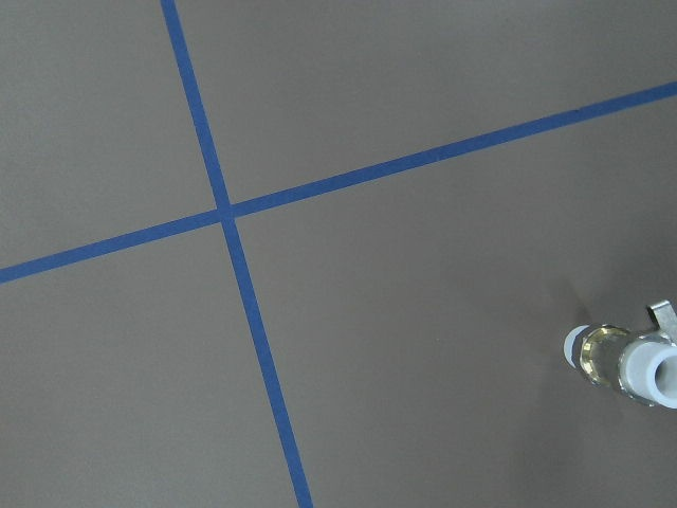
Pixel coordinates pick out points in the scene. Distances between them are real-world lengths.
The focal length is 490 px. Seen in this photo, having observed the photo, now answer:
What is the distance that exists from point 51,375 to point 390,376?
24.5cm

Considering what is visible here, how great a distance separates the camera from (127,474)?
352 millimetres

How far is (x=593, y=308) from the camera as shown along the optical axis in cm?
35.9

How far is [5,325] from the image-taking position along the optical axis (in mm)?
353

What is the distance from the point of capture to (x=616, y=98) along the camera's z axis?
36.2 centimetres

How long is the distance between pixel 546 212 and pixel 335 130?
16.5cm

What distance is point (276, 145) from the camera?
357 millimetres

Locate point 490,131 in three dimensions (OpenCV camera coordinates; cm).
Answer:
(11.1, -9.1, 36.0)

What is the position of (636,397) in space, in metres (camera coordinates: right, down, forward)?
(0.172, 0.082, 0.282)

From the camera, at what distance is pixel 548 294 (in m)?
0.36

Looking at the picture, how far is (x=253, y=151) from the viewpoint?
357 mm

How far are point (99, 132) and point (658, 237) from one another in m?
0.42

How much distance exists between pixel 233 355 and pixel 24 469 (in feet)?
0.56

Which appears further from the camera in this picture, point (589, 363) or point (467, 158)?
point (467, 158)

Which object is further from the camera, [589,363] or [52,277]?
[52,277]

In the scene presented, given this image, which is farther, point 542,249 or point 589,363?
point 542,249

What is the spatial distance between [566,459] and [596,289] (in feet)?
0.41

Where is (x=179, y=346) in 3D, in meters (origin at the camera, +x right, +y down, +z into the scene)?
(-0.115, 0.065, 0.354)

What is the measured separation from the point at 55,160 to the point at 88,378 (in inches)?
6.27

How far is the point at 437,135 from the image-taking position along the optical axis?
359mm

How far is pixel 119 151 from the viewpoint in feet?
1.17
